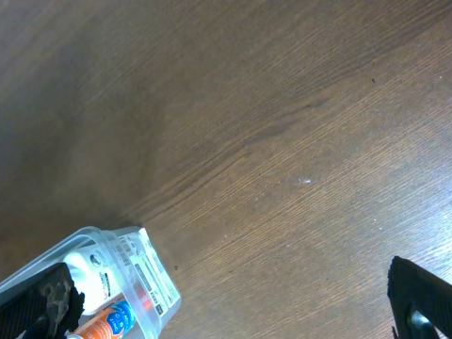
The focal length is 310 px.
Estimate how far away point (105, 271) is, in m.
0.302
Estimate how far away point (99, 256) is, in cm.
30.0
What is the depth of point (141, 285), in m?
0.299
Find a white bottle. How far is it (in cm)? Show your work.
Position in the image: (92, 274)
Opposite edges: (82, 248), (104, 306)
Apparent size = √((104 − 82)² + (306 − 248)²) = 62 px
Actual size ≈ 5.8 cm
Distance = focal length × actual size ÷ apparent size = 310 × 5.8 ÷ 62 = 29.0 cm
